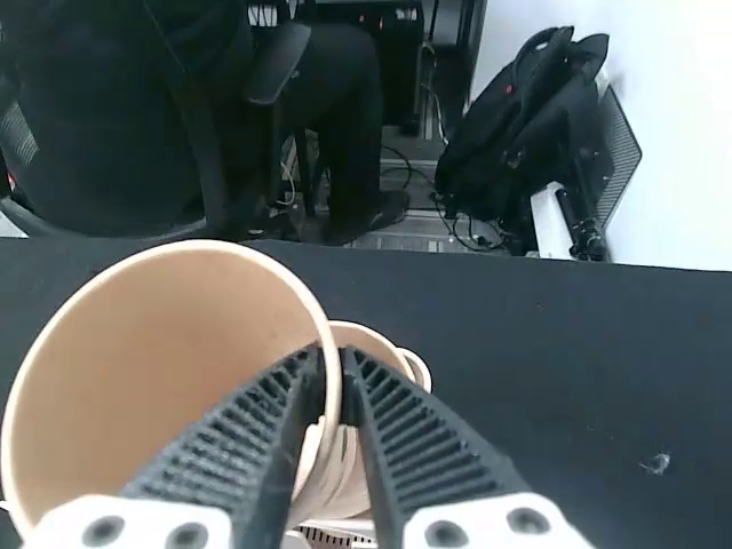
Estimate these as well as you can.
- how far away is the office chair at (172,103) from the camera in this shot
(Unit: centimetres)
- Roughly 69.3 centimetres.
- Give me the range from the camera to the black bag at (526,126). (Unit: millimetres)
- I'd estimate 903 millimetres.
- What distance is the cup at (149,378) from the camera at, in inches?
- 6.8 inches.
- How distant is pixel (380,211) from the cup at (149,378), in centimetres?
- Around 90.6 centimetres.
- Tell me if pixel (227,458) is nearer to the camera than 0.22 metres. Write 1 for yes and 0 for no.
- 1
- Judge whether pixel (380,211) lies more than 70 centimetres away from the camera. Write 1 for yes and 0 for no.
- 1
